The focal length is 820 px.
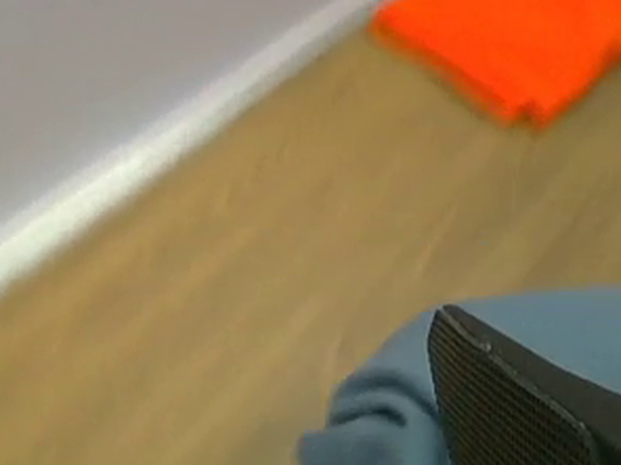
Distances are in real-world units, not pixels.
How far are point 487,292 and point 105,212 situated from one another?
0.335 m

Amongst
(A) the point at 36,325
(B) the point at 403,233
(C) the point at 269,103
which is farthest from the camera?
(C) the point at 269,103

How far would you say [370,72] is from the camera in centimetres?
85.3

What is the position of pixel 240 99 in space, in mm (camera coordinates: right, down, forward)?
(-70, -131, 807)

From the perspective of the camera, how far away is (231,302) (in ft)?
2.209

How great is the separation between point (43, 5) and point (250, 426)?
34.1 cm

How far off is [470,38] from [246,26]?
0.249 metres

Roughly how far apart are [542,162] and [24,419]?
1.696 feet

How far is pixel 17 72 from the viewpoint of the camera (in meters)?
0.582

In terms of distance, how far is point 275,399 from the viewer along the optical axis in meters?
0.626

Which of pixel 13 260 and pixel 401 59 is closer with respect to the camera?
pixel 13 260

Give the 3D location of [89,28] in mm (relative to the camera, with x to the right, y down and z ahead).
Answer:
(-169, -156, 612)

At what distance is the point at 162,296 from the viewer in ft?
2.205

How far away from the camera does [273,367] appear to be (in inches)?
25.21

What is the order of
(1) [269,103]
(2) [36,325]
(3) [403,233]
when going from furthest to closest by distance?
1. (1) [269,103]
2. (3) [403,233]
3. (2) [36,325]

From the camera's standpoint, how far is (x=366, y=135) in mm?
800

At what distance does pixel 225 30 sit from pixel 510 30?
321 millimetres

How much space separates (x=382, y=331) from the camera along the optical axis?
2.191 ft

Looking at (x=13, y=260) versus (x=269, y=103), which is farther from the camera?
(x=269, y=103)

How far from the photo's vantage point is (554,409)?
0.098 m

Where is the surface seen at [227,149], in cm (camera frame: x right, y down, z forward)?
(-8.0, -7.9, 77.6)

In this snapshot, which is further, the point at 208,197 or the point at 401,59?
the point at 401,59

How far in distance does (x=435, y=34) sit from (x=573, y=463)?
0.829 metres
